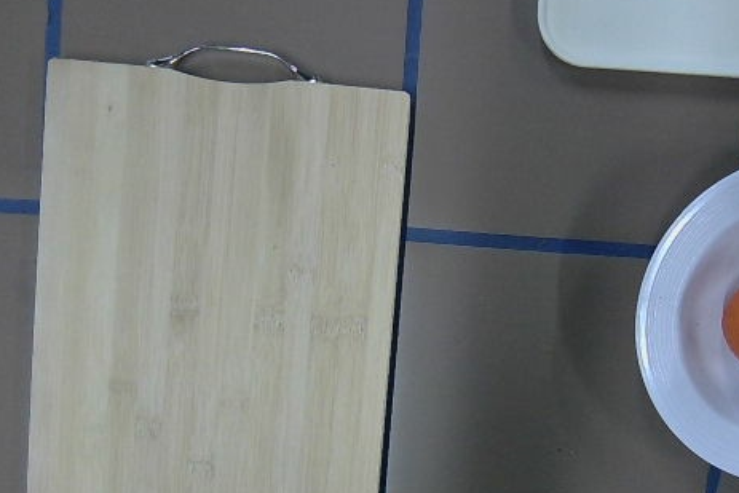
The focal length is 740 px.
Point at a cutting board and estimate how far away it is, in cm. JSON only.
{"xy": [221, 220], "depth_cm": 50.1}
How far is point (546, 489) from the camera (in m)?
0.535
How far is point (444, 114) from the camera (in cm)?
51.1
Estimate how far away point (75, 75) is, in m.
0.497
